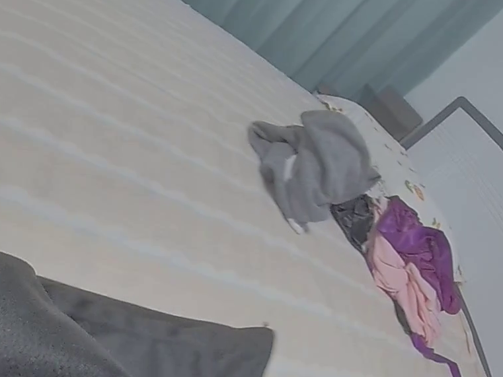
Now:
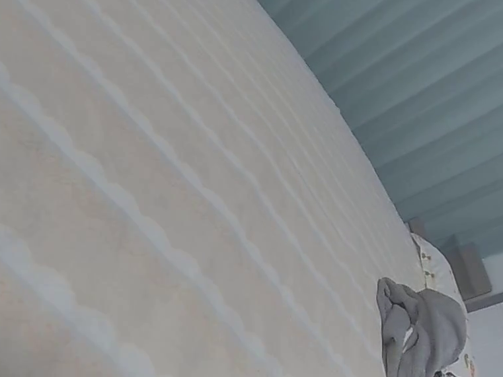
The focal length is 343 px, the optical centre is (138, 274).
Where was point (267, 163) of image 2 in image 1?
[40, 52]
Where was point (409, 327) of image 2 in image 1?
[291, 155]
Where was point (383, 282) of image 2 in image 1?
[254, 126]
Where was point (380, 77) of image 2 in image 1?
out of view
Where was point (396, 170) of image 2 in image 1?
[282, 43]
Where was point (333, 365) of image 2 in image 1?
[164, 200]
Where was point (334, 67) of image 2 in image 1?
out of view
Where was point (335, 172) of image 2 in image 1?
[169, 48]
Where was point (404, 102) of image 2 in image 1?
out of view
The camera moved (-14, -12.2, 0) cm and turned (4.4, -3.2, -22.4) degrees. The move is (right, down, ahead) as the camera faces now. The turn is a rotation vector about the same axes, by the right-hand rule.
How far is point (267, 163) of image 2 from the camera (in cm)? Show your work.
Match in image 1: (40, 52)
Lens distortion: too large to triangulate
Estimated depth: about 36.7 cm
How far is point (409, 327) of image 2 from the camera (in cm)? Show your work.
Match in image 1: (291, 155)
Lens distortion: too large to triangulate
Estimated depth: about 45.1 cm
